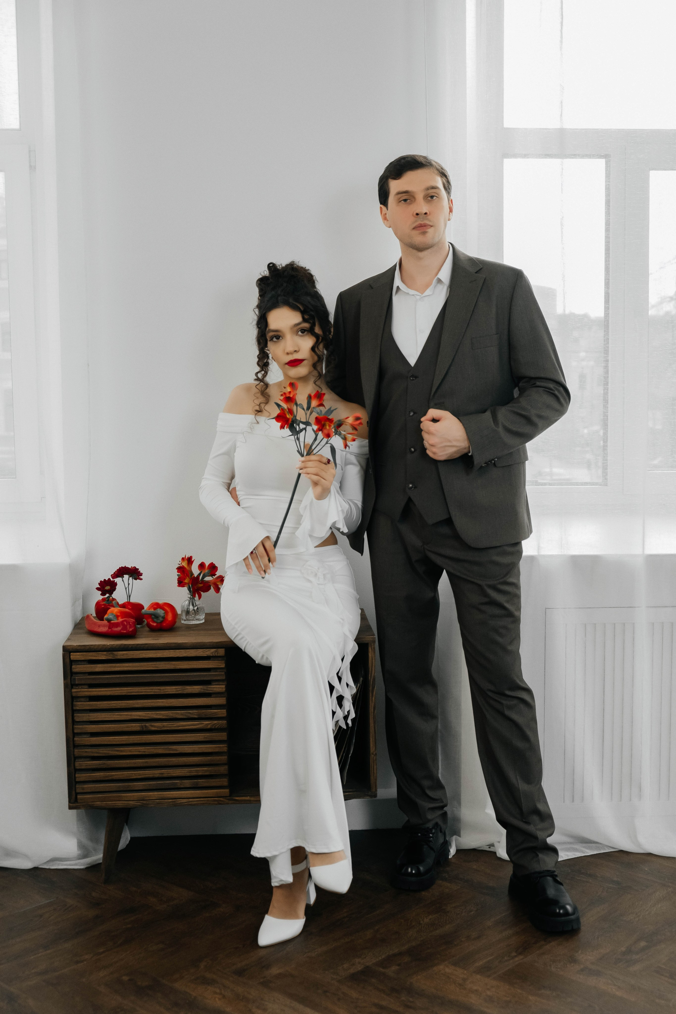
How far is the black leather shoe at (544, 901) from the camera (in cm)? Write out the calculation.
Opposite edges: (511, 875), (579, 928)
Physical size across the line of sight ≈ 20.9 cm
Apparent size = sqrt((579 - 511)^2 + (928 - 875)^2) = 86 px
Focal length ≈ 1320 px
Distance = focal length * physical size / apparent size = 1320 * 20.9 / 86 = 320.8 cm
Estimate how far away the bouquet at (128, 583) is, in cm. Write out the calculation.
Opposite edges: (134, 566), (137, 624)
Physical size across the line of sight ≈ 16.1 cm
Apparent size = sqrt((137 - 134)^2 + (624 - 566)^2) = 58 px
Distance = focal length * physical size / apparent size = 1320 * 16.1 / 58 = 366.4 cm
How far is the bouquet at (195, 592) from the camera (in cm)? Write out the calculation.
Opposite edges: (191, 556), (191, 624)
Physical size across the line of sight ≈ 18.7 cm
Apparent size = 624 - 556 = 68 px
Distance = focal length * physical size / apparent size = 1320 * 18.7 / 68 = 363.0 cm
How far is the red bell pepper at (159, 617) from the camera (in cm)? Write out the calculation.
Opposite edges: (142, 614), (177, 614)
Physical size across the line of sight ≈ 9.5 cm
Apparent size = 177 - 142 = 35 px
Distance = focal length * physical size / apparent size = 1320 * 9.5 / 35 = 358.3 cm
